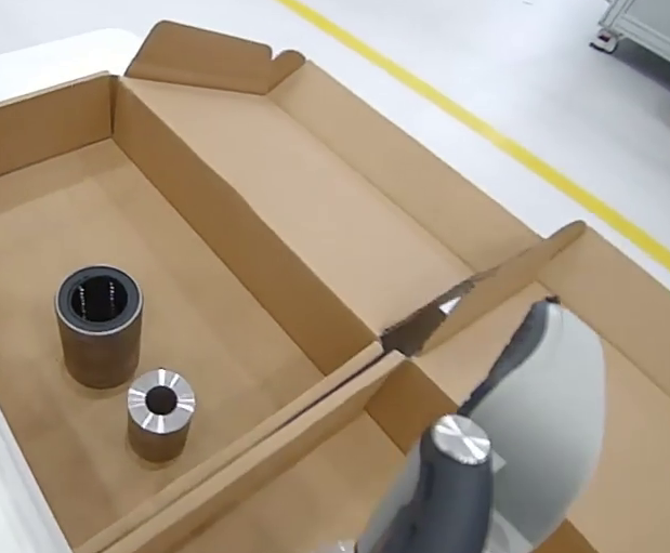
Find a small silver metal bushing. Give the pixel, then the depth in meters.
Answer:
(159,413), 0.285 meters

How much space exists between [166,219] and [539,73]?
2055 mm

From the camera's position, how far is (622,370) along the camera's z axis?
1.418 feet

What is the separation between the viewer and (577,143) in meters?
1.87

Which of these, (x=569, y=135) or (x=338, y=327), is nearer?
(x=338, y=327)

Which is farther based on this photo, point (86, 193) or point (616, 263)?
point (616, 263)

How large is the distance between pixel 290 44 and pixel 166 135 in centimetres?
155.7

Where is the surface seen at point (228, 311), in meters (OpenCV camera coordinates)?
(-0.080, 0.025, 0.376)

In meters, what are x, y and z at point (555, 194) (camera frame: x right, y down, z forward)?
(0.609, -0.236, 1.652)

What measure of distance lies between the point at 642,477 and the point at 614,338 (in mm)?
130

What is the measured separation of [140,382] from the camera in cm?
27.3

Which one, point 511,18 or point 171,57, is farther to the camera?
point 511,18

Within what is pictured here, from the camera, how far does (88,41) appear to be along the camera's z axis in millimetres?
529

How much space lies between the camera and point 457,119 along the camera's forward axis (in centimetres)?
176.4

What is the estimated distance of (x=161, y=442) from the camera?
0.27 meters

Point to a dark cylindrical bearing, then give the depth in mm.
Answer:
(102, 328), 263 mm

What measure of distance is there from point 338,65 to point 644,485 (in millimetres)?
1673

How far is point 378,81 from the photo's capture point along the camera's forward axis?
1786 mm

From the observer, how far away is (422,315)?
32.0 centimetres
